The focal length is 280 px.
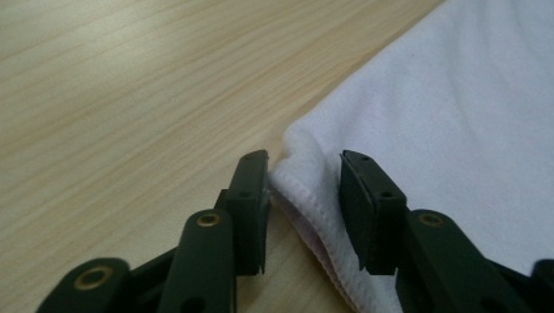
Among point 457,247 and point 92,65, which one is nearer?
point 457,247

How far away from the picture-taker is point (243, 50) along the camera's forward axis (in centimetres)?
15.2

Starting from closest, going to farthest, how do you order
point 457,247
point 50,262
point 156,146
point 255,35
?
point 457,247, point 50,262, point 156,146, point 255,35

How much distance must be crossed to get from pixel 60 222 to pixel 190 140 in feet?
0.177

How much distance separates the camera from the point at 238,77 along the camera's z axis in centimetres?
14.2

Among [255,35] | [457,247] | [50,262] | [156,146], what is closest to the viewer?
[457,247]

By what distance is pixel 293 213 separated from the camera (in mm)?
92

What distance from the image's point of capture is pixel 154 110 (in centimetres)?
12.5

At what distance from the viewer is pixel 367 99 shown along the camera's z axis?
0.449ft

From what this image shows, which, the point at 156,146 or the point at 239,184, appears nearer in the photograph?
the point at 239,184

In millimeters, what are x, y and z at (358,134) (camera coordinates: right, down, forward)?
(35, -9, 122)

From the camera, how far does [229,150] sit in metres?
0.122

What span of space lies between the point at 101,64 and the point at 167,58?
3.0 cm

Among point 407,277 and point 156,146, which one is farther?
point 156,146

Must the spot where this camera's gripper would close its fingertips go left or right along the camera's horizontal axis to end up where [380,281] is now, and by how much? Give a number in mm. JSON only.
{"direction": "right", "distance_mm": 23}

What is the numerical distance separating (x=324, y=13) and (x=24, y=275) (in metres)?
0.191

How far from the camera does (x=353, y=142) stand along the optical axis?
0.119m

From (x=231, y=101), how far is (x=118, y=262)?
0.090 metres

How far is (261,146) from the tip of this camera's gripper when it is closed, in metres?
0.023

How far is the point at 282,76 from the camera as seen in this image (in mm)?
147

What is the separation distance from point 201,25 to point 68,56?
0.066 metres

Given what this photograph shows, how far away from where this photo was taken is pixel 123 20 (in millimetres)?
148

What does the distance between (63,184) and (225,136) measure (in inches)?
2.48

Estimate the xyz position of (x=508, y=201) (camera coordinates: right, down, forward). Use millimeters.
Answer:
(102, 20, 124)

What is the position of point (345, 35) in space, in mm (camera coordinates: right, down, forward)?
(42, -74, 172)

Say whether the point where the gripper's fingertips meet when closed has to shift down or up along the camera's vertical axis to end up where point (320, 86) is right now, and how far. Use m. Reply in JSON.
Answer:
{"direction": "up", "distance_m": 0.044}

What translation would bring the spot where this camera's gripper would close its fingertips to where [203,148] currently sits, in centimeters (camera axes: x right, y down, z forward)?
(-4.1, -1.1, 0.7)
